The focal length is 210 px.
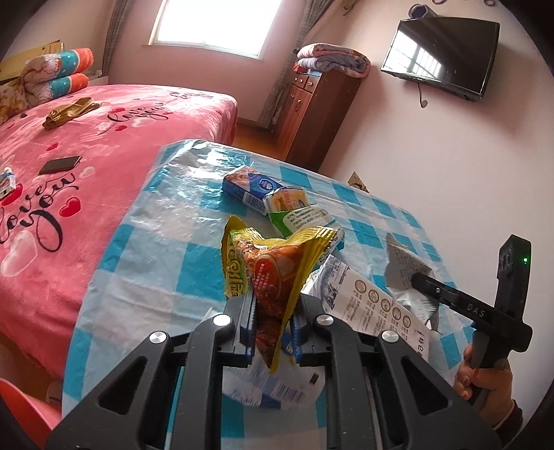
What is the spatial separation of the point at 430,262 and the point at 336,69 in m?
1.38

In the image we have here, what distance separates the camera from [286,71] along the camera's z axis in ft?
6.34

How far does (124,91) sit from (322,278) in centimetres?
162.5

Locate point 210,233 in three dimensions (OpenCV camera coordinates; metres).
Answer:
(-0.064, 0.008, 0.209)

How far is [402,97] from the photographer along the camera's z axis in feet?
2.72

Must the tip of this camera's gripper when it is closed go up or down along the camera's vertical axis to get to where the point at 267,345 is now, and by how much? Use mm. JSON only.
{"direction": "down", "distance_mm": 26}

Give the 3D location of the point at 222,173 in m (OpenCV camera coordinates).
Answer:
(-0.076, -0.078, 0.299)

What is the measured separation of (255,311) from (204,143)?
0.34 m

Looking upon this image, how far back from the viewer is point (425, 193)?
0.70m

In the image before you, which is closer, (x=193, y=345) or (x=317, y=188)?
(x=193, y=345)

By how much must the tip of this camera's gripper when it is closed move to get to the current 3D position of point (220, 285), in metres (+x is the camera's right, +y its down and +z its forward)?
(-0.045, 0.016, 0.042)

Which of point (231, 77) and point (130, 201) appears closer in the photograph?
point (130, 201)

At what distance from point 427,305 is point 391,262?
66mm

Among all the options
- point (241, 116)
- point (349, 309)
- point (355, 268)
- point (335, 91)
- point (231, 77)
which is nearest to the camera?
point (349, 309)

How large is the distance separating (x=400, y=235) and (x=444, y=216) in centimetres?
44.2

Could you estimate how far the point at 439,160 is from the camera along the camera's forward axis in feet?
2.08

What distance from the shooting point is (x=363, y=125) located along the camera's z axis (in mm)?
1180

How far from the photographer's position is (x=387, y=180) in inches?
36.93

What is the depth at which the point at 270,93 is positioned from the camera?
2.11m

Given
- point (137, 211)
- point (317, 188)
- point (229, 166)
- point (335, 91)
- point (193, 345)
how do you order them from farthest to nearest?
point (335, 91)
point (317, 188)
point (229, 166)
point (137, 211)
point (193, 345)

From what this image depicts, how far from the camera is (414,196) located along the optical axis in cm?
76.0

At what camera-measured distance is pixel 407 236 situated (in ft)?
1.27

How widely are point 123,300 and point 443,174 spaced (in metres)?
0.95

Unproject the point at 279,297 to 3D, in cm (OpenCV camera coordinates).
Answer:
(0.3, 3.3, 9.4)

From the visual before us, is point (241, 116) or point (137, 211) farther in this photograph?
point (241, 116)

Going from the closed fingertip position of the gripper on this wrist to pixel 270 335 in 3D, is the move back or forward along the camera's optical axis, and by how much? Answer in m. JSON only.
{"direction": "back", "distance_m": 0.033}

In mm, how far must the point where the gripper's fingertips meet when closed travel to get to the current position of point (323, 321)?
57
